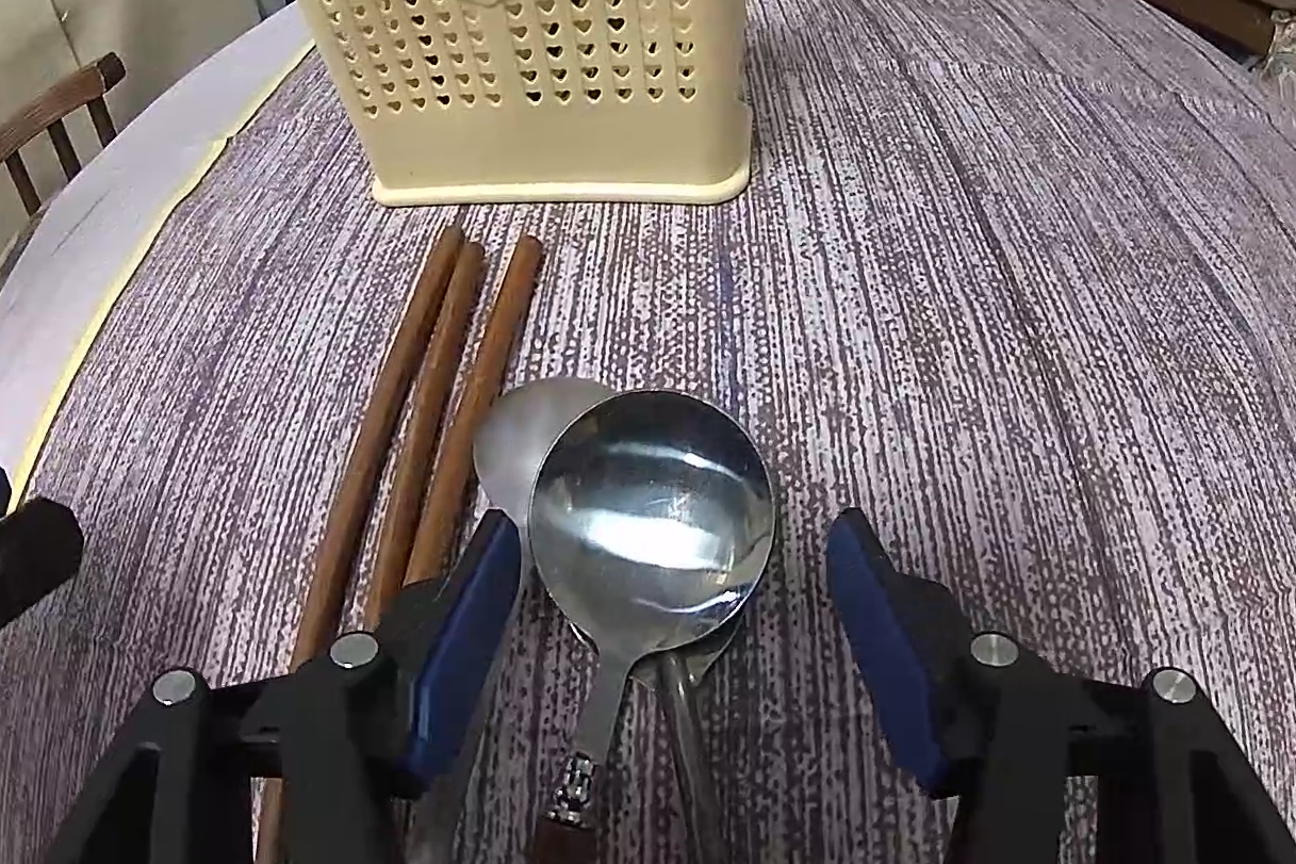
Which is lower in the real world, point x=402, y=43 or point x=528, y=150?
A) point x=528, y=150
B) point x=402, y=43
A) point x=528, y=150

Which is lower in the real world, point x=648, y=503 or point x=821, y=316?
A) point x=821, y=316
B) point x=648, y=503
A) point x=821, y=316

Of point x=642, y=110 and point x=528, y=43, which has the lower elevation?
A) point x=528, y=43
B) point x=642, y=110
B) point x=642, y=110

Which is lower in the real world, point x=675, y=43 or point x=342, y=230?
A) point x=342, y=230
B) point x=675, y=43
A) point x=342, y=230

